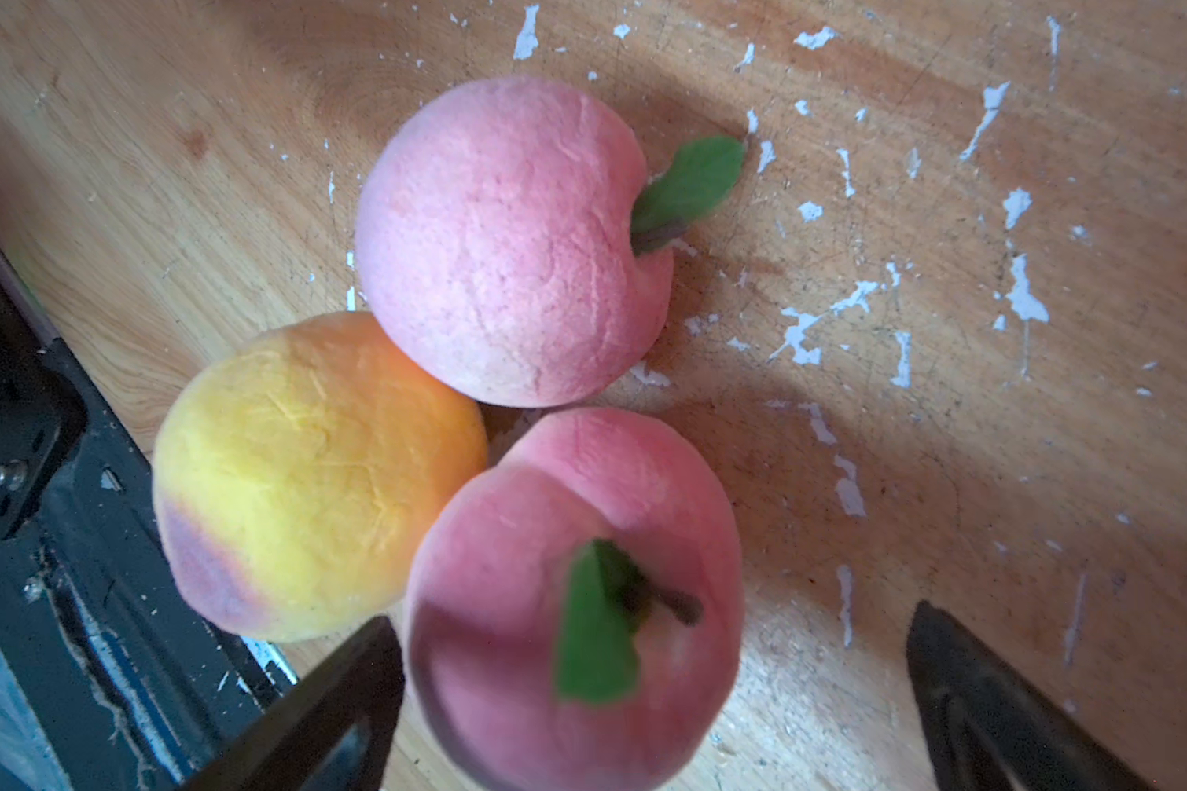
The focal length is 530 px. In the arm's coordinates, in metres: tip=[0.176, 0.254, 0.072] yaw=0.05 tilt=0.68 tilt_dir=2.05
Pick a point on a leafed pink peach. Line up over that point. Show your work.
Leafed pink peach: pixel (572, 614)
Spot straight below the gripper: (660, 641)
Error right in the image ≈ -0.010 m
Error up in the image ≈ 0.007 m
Image right, in the arm's axes = (cos(yaw), sin(yaw)) = (cos(0.05), sin(0.05)) = (0.999, 0.050)
Image up, in the arm's axes = (-sin(yaw), cos(yaw)) = (-0.050, 0.999)
Move = error right × image right + error up × image up = -0.010 × (0.999, 0.050) + 0.007 × (-0.050, 0.999) = (-0.010, 0.006) m
Goal = tip + move = (0.176, 0.254) + (-0.010, 0.006) = (0.166, 0.260) m
Distance to move = √((-0.010)² + 0.006²) = 0.012 m
Lined up to begin with (within 0.02 m)? 0.012 < 0.02, so yes
